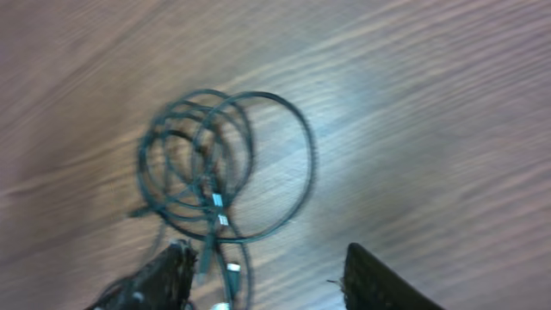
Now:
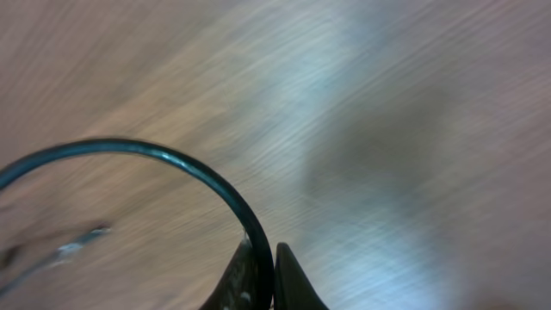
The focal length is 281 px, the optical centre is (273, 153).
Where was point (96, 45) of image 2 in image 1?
[144, 72]
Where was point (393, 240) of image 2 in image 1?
hidden
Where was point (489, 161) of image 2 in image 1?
[437, 212]
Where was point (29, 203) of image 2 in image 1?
[46, 191]
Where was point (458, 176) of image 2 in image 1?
[413, 221]
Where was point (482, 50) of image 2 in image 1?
[436, 126]
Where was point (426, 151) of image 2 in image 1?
[390, 196]
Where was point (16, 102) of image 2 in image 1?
[64, 104]
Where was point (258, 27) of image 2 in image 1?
[274, 81]
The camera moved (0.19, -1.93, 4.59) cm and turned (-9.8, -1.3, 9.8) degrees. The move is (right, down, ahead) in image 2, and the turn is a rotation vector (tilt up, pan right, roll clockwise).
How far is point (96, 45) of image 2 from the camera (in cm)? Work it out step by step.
Match in image 1: (144, 72)
Lens distortion: small
Without the rotation = (144, 72) rotated by (9.8, 1.3, -9.8) degrees = (128, 43)
Shift in x = 128 - 96 = 32 px
Pixels from centre = 128 - 273 = -145 px
Depth = (focal length · move right - pixels from centre · move ahead) / shift = (281 · 0.19 - (-145) · 4.59) / 32 = (53.39 - (-665.55)) / 32 = 718.94 / 32 = 22.5 cm
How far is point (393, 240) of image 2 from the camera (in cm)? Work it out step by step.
Match in image 1: hidden, so can't triangulate
Depth by eye ≈ 19.9 cm
